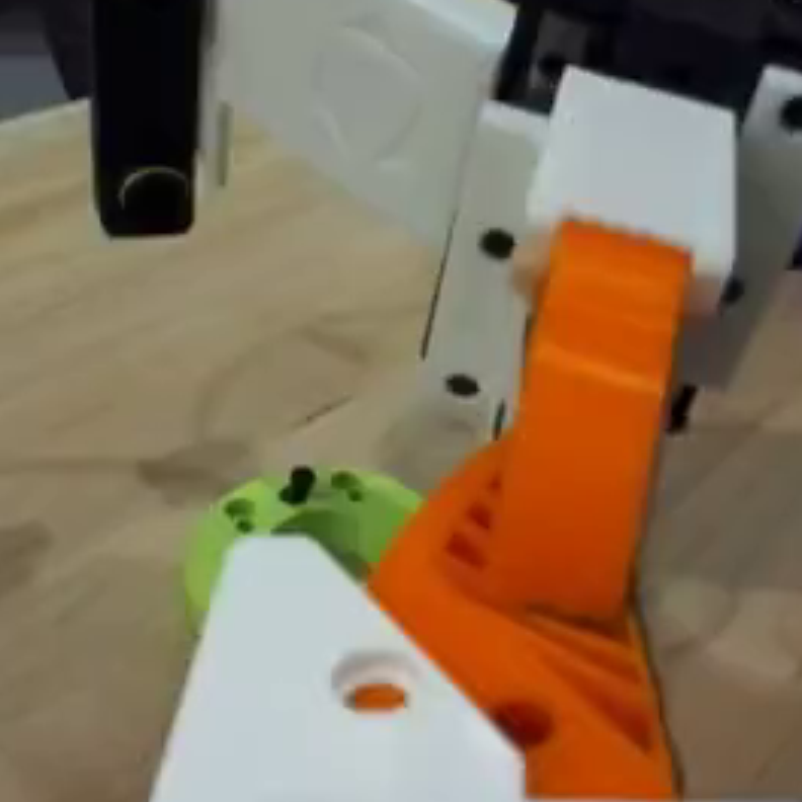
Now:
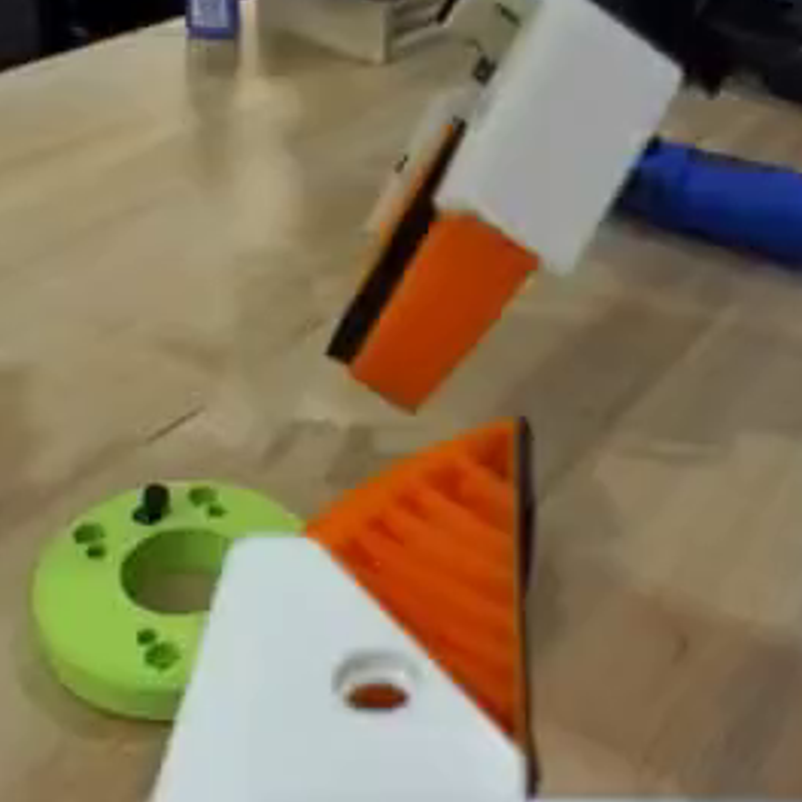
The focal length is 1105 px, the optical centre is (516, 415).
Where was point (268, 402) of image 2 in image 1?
[411, 396]
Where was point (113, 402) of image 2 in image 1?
[267, 387]
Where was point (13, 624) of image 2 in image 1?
[167, 586]
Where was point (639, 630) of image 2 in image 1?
[761, 645]
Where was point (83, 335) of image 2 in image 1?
[242, 323]
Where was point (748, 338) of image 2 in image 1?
out of view
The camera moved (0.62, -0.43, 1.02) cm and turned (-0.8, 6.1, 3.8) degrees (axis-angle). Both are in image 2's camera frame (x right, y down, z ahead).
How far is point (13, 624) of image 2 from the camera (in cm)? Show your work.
Match in image 1: (167, 586)
Lens distortion: small
Without the rotation = (167, 586) rotated by (0.8, -6.1, -3.8) degrees = (46, 604)
Shift in x = 46 - 13 = 33 px
Pixels from centre = 46 - 516 = -470 px
Depth = (focal length * move right - pixels from centre * move ahead) / shift = (1105 * 0.62 - (-470) * 1.02) / 33 = (685.1 - (-479.4)) / 33 = 1164.5 / 33 = 35.3 cm
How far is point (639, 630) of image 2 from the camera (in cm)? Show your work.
Match in image 1: (761, 645)
Lens distortion: small
Without the rotation = (761, 645) rotated by (0.8, -6.1, -3.8) degrees = (653, 612)
Shift in y = 612 - 630 = -18 px
Pixels from centre = 612 - 415 = 197 px
Depth = (focal length * move down - pixels from centre * move ahead) / shift = (1105 * (-0.43) - 197 * 1.02) / (-18) = (-475.15 - 200.94) / (-18) = -676.09 / (-18) = 37.6 cm
